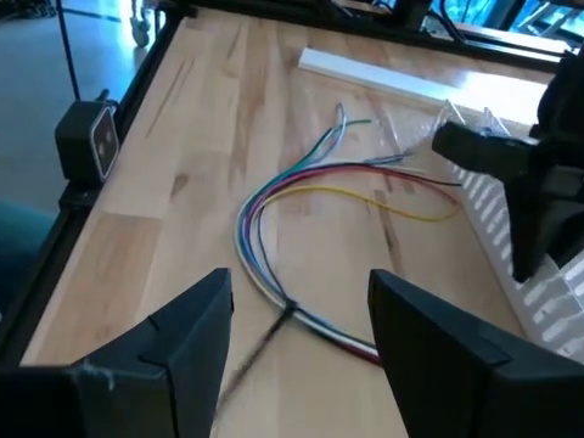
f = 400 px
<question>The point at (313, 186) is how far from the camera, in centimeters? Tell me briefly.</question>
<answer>From where the picture was taken, the point at (313, 186) is about 35.3 centimeters away.</answer>
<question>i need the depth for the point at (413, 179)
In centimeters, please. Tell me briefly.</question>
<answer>In this image, the depth of the point at (413, 179) is roughly 39.1 centimeters.</answer>
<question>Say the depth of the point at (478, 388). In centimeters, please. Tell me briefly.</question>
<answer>The point at (478, 388) appears at a camera distance of 6.2 centimeters.</answer>
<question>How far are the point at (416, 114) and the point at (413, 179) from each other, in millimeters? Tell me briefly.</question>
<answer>The straight-line distance between the point at (416, 114) and the point at (413, 179) is 133 millimeters.</answer>
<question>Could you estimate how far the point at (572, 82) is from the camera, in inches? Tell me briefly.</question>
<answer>The camera sees the point at (572, 82) at a depth of 9.4 inches.</answer>
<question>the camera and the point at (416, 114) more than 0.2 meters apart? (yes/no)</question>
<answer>Yes.</answer>
